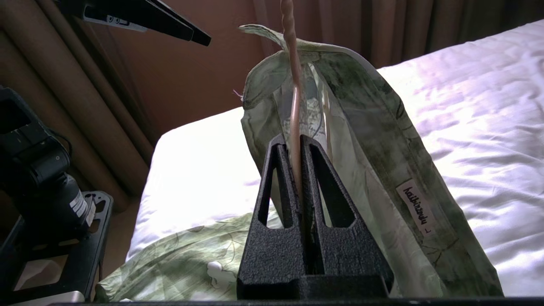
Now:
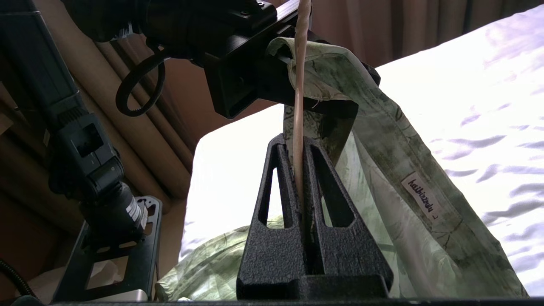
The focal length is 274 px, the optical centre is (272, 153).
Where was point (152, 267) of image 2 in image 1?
[94, 267]
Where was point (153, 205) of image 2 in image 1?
[102, 201]
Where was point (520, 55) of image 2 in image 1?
[468, 79]
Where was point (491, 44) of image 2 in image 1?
[445, 67]
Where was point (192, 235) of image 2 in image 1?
[143, 234]
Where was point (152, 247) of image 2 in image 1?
[97, 246]
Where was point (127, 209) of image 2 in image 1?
[71, 203]
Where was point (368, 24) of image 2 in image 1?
[339, 37]
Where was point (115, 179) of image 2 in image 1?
[59, 170]
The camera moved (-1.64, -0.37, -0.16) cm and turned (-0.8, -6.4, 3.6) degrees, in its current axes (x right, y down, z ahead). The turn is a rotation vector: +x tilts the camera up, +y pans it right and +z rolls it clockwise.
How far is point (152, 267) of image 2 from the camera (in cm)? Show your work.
Match in image 1: (94, 267)
Lens distortion: small
Corrected for the turn = (94, 267) rotated by (0.8, 6.4, -3.6) degrees = (142, 265)
Disparity in x = 142 - 152 = -10 px
Pixels from centre = 142 - 272 = -130 px
Depth = (focal length * move right - pixels from centre * move ahead) / disparity = (274 * (-1.64) - (-130) * (-0.16)) / (-10) = (-449.36 - 20.8) / (-10) = -470.16 / (-10) = 47.0 cm
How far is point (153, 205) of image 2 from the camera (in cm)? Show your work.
Match in image 1: (102, 201)
Lens distortion: small
Corrected for the turn = (102, 201) rotated by (0.8, 6.4, -3.6) degrees = (145, 203)
Disparity in x = 145 - 153 = -8 px, too small to triangulate
Depth by eye ~ 59.0 cm
